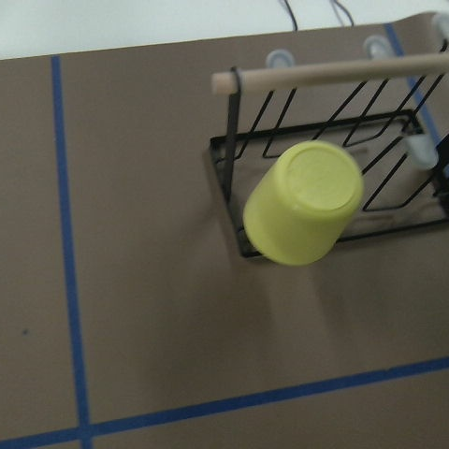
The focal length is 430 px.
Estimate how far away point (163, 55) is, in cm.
50.3
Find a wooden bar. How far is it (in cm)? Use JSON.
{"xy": [357, 72], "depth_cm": 28.1}
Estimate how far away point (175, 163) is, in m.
0.454
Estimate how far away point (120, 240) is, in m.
0.422
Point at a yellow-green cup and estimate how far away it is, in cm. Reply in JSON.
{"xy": [303, 202], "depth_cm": 26.8}
